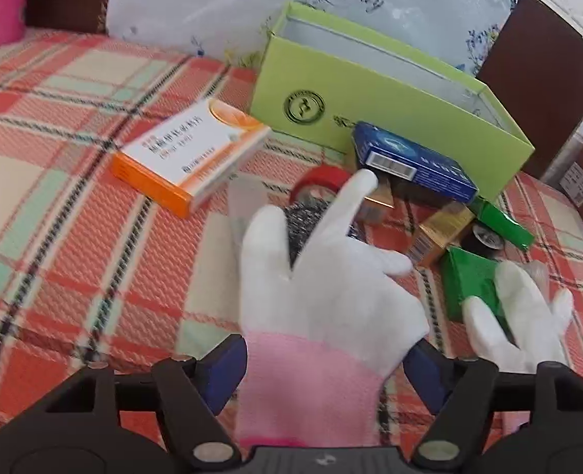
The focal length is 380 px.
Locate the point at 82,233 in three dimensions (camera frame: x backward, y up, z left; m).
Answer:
(-0.205, 0.003, 0.126)

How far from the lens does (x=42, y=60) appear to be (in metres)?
0.317

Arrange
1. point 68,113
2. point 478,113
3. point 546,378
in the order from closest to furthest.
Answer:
point 546,378, point 68,113, point 478,113

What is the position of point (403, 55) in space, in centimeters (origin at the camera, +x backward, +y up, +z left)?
(-41.2, 22.2, -13.2)

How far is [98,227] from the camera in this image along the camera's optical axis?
212 mm

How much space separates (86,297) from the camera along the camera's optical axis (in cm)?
17.9

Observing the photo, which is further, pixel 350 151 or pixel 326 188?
pixel 350 151

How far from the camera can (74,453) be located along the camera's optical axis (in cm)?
5.4

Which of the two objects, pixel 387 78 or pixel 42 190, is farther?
pixel 387 78

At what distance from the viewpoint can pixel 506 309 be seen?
23.5 centimetres

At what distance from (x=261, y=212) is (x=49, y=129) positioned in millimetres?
192

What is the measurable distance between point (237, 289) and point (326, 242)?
2.50 inches

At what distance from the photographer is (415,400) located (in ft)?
0.644

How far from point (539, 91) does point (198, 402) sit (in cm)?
56.6

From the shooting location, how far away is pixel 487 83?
0.434 m

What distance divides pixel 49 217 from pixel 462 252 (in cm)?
29.3

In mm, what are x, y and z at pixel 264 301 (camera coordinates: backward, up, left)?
(-179, -30, 13)

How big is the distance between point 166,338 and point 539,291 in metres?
0.252

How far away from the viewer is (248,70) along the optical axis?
0.420 m

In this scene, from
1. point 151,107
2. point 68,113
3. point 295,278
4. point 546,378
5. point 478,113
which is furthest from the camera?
point 478,113

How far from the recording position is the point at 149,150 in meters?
0.243

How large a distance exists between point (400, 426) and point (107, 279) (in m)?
0.178

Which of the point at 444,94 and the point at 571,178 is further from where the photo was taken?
the point at 571,178
